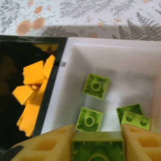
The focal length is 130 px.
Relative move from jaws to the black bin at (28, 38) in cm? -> 9.2cm to the left / 4.8cm up / 11.5cm forward
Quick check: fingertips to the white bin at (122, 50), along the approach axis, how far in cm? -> 7.0cm
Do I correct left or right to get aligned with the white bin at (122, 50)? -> right
